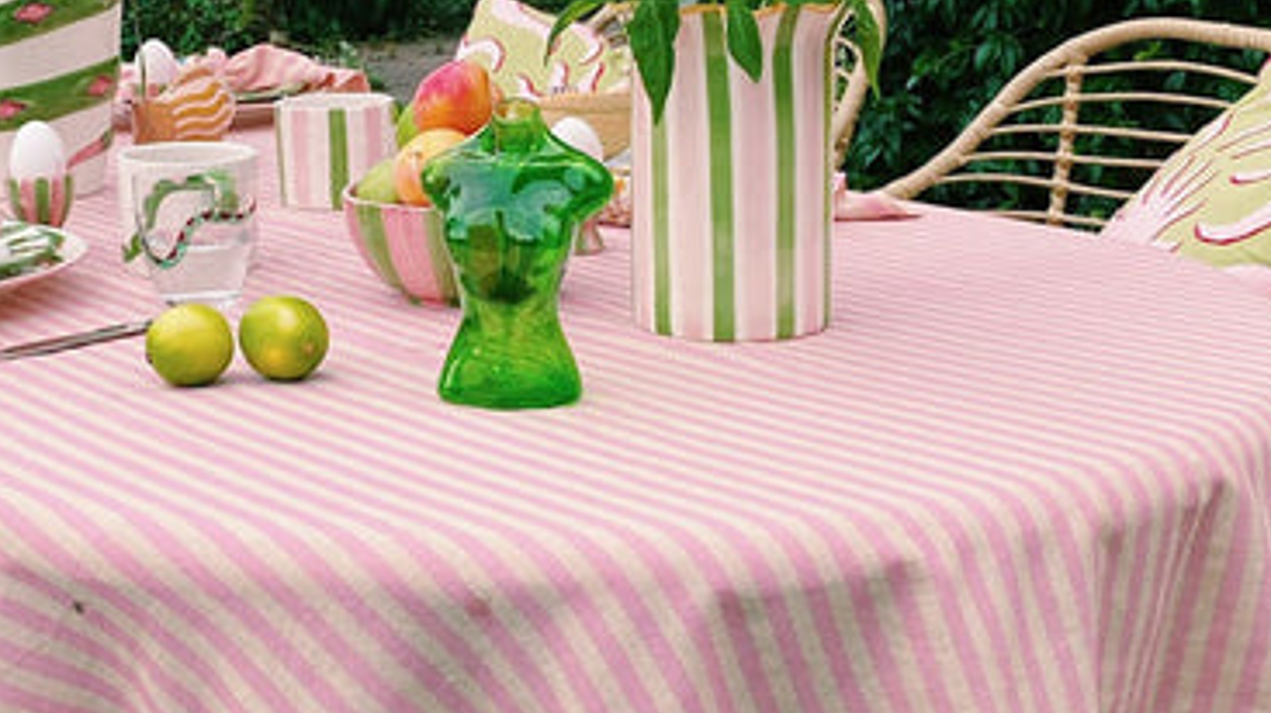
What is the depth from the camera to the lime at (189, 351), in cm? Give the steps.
Opposite edges: (144, 346), (234, 346)
Real span across the view ≈ 6.2 cm
Span in pixels = 234 − 144 = 90 px
Focal length ≈ 2110 px
Depth = focal length × real span ÷ span in pixels = 2110 × 6.2 ÷ 90 = 145.4 cm
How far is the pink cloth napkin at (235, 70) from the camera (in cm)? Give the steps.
Opposite edges: (120, 75), (363, 70)
Real span across the view ≈ 30.2 cm
Span in pixels = √((363 − 120)² + (75 − 70)²) = 243 px
Depth = focal length × real span ÷ span in pixels = 2110 × 30.2 ÷ 243 = 262.2 cm
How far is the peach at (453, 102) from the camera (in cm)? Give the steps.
Opposite edges: (411, 100), (498, 100)
Real span across the view ≈ 7.2 cm
Span in pixels = 498 − 411 = 87 px
Depth = focal length × real span ÷ span in pixels = 2110 × 7.2 ÷ 87 = 174.6 cm
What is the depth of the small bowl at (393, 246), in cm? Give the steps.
Opposite edges: (355, 187), (454, 307)
Real span across the view ≈ 12.4 cm
Span in pixels = √((454 − 355)² + (307 − 187)²) = 156 px
Depth = focal length × real span ÷ span in pixels = 2110 × 12.4 ÷ 156 = 167.7 cm
